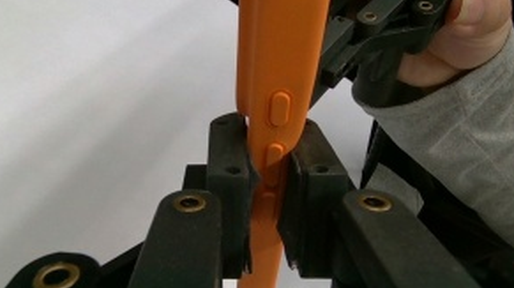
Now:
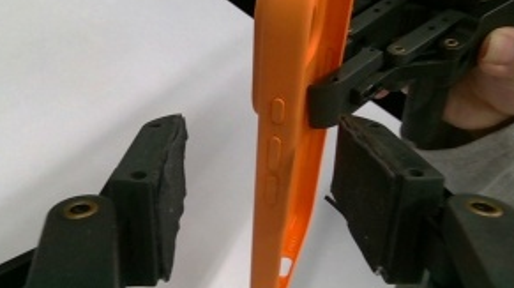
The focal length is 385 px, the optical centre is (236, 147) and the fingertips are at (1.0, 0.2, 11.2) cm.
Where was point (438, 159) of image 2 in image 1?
[391, 117]
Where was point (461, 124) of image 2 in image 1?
[415, 81]
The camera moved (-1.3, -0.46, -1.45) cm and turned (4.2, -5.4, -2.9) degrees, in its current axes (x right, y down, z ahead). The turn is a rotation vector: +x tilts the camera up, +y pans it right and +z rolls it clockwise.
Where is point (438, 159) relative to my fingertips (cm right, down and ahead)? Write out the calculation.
Match in image 1: (391, 117)
Lens distortion: small
Without the rotation = (391, 117) rotated by (-4.2, 5.4, 2.9) degrees = (435, 154)
Shift in y = 154 - 159 = -5 px, too small to triangulate
Depth by eye ≈ 28.8 cm
Right of the camera ≈ 15.3 cm
Down from the camera ≈ 1.0 cm
From the fingertips = (right, down, depth) - fingertips = (15.3, 1.0, 28.8) - (1.0, 0.2, 11.2) = (14.3, 0.8, 17.6) cm
Is that point where the fingertips would close? no
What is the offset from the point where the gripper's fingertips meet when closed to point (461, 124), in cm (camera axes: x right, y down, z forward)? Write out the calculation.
Match in image 1: (415, 81)
Lens distortion: small
Without the rotation = (415, 81) rotated by (-4.2, 5.4, 2.9) degrees = (462, 118)
Shift in y = 118 - 124 = -6 px, too small to triangulate
Depth by eye ≈ 26.4 cm
Right of the camera ≈ 15.6 cm
Down from the camera ≈ -1.6 cm
From the fingertips = (right, down, depth) - fingertips = (15.6, -1.6, 26.4) - (1.0, 0.2, 11.2) = (14.6, -1.8, 15.2) cm
Is that point where the fingertips would close? no
